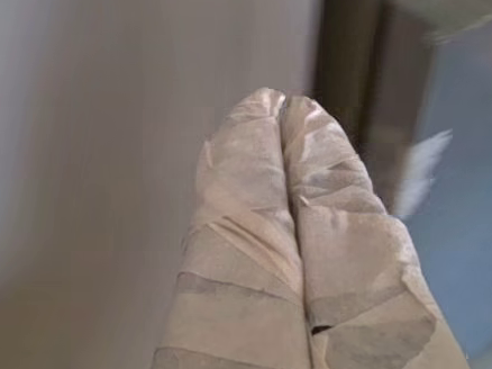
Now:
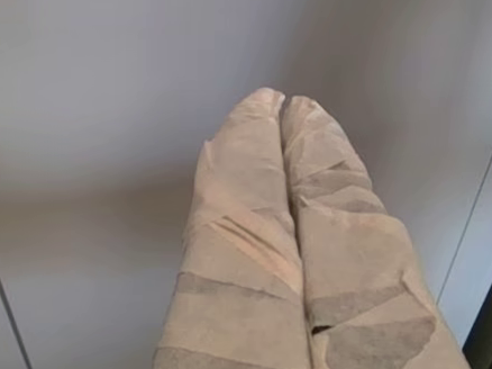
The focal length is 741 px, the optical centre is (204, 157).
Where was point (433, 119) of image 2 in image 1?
[157, 211]
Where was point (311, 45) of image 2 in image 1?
out of view
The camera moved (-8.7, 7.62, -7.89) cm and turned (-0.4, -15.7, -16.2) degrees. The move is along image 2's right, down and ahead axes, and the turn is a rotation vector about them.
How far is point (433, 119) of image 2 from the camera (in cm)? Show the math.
Match in image 1: (157, 211)
Lens distortion: small
Without the rotation = (157, 211) rotated by (0.4, 15.7, 16.2) degrees = (347, 220)
Shift in y = 220 - 119 = 101 px
Pixels from centre = 220 - 157 = 63 px
Depth = (focal length * move down - pixels from centre * move ahead) / shift = (741 * 7.62 - 63 * (-7.89)) / 101 = (5646.42 - (-497.07)) / 101 = 6143.49 / 101 = 60.8 cm
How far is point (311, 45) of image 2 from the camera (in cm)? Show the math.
Match in image 1: out of view, so can't triangulate
Depth by eye: about 52.6 cm
